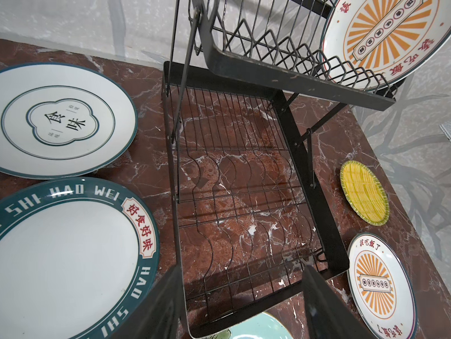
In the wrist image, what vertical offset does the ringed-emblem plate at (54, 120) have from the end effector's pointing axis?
Up: 1.8 centimetres.
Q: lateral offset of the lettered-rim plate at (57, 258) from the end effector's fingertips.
Left: 22.9 centimetres.
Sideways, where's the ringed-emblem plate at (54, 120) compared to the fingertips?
Left: 29.6 centimetres.
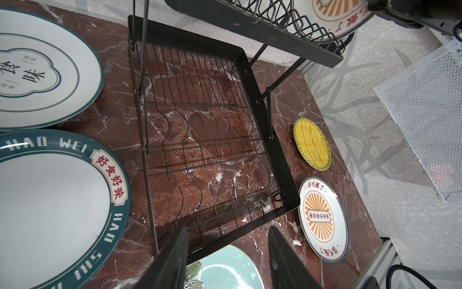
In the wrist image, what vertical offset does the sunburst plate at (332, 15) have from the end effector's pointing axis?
Up: 13.9 centimetres.
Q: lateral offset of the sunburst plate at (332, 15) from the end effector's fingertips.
Right: 15.1 centimetres.
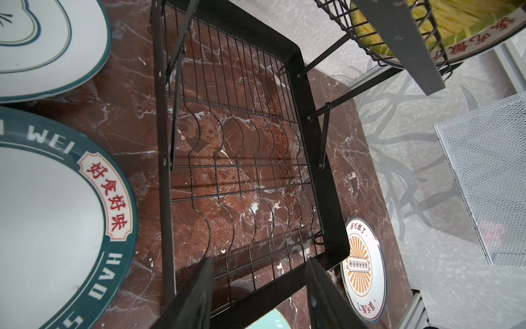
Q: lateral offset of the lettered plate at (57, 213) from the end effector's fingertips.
Left: 18.4 centimetres.
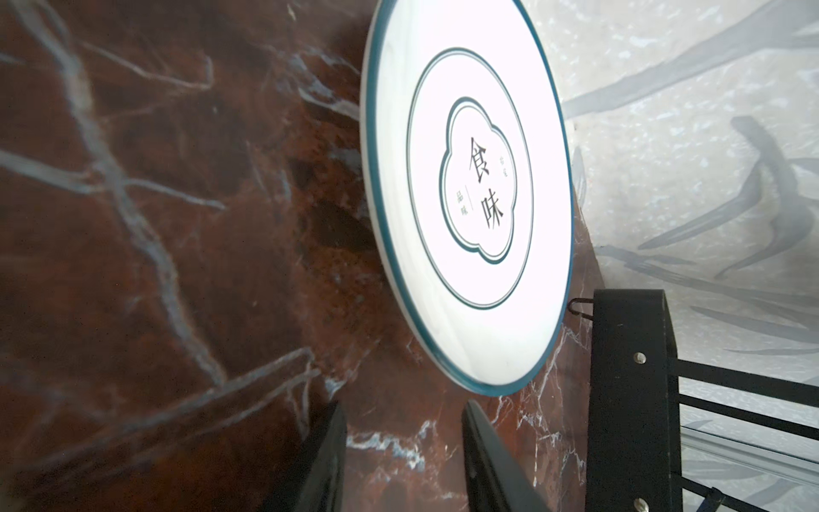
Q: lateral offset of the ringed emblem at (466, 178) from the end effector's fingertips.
Right: 3.1 centimetres.
